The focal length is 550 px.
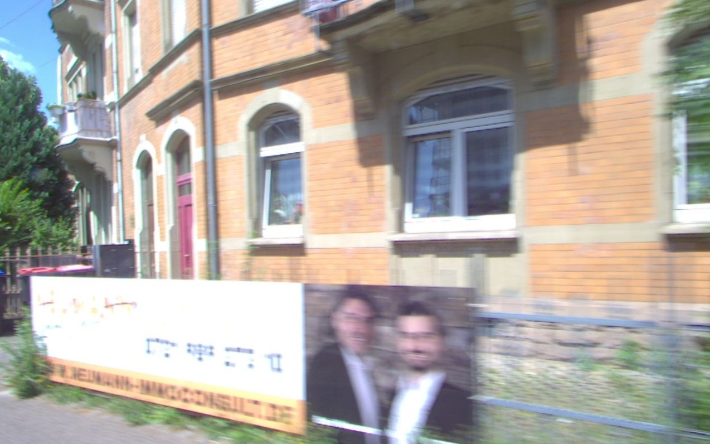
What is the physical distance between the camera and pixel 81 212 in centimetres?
1940

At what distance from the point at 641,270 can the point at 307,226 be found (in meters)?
4.57

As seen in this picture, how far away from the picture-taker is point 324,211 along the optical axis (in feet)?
26.6

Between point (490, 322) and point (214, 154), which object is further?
point (214, 154)

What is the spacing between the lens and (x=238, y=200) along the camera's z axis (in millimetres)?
9147

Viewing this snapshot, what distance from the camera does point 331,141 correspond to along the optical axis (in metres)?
8.05

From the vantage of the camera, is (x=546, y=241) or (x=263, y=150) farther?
(x=263, y=150)

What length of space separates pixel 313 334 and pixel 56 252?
420 inches

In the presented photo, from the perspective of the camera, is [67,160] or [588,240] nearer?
[588,240]

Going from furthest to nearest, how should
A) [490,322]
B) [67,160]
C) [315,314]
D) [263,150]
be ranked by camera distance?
1. [67,160]
2. [263,150]
3. [315,314]
4. [490,322]

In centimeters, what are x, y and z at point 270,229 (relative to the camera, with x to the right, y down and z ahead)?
(-137, 12, 904)

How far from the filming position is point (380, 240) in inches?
296

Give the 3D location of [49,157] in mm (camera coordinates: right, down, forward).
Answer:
(-8741, -1756, 16194)

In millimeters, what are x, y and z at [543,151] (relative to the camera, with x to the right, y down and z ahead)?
(2177, -771, 6282)

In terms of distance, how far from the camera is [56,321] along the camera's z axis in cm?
549

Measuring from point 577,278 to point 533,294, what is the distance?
54 centimetres

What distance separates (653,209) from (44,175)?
1540 cm

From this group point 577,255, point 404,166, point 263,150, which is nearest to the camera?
point 577,255

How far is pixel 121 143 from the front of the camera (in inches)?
551

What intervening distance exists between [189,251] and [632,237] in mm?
7874

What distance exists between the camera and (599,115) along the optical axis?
5.93 meters

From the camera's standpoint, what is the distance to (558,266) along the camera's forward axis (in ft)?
20.2

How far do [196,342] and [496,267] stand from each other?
3770 mm
